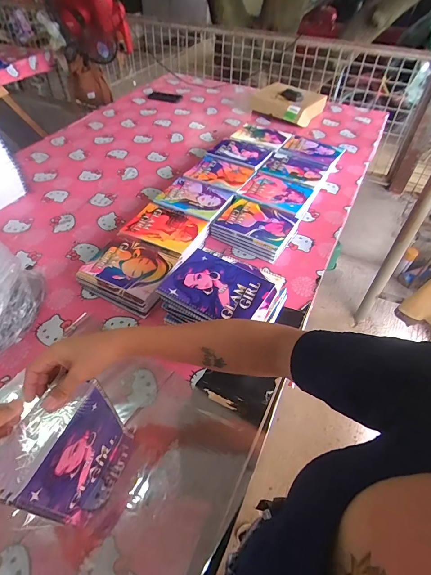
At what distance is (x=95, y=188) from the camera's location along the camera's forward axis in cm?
114.2

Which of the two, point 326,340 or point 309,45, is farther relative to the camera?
point 309,45

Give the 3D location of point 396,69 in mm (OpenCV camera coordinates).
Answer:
(985, -1186, 1780)

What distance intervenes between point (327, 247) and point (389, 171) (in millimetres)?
1527

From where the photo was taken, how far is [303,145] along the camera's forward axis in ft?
4.207

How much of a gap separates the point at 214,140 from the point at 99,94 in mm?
1444

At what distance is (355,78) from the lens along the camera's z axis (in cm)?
204.0

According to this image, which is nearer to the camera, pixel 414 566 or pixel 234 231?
pixel 414 566

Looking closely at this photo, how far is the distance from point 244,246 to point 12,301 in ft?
1.878

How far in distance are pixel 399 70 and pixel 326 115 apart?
50.1 centimetres

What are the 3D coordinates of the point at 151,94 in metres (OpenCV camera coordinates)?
(-0.352, -1.060, 1.795)

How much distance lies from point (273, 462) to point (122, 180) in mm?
1281

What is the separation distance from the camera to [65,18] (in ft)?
5.840

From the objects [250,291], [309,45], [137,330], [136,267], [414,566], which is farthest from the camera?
[309,45]

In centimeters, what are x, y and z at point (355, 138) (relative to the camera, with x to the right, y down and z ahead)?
(65.5, -69.7, 152.5)

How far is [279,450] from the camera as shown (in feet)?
4.577

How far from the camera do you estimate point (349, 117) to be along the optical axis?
68.40 inches

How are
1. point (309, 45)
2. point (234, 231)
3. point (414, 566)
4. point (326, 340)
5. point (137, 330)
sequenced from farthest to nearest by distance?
point (309, 45) > point (234, 231) > point (137, 330) > point (326, 340) > point (414, 566)

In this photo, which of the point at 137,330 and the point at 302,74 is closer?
the point at 137,330

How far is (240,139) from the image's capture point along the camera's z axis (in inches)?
51.19

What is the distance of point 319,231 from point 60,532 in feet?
3.066

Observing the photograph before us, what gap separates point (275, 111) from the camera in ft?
5.244

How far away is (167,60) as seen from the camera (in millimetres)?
2020
